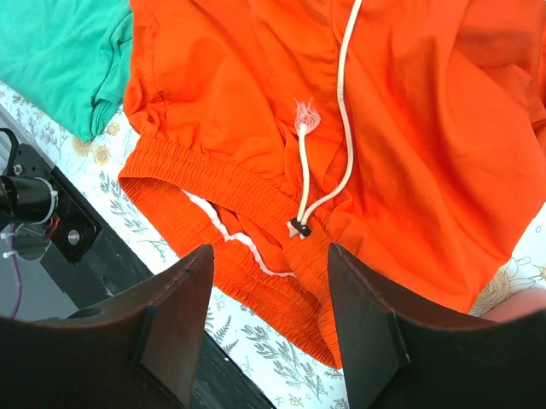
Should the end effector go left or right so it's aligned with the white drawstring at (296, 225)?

right

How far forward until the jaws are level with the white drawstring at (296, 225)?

10cm

